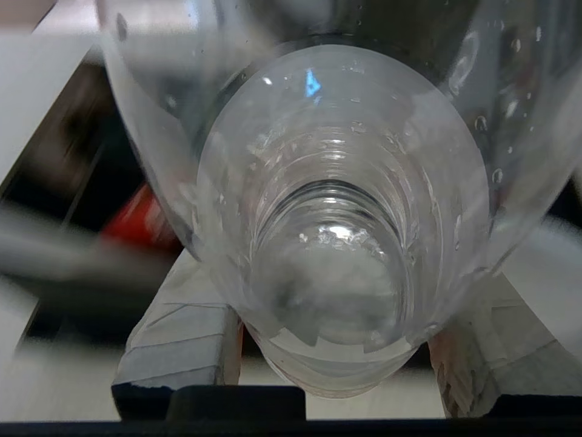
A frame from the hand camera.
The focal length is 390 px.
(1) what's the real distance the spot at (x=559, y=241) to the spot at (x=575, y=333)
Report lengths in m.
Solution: 0.057
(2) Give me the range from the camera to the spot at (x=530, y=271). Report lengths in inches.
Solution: 9.2
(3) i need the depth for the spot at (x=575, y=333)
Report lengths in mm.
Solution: 209
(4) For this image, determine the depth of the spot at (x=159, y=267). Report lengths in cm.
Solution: 21.4
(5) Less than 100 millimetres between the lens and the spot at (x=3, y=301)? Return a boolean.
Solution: False
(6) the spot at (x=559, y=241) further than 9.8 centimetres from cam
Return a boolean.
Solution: True
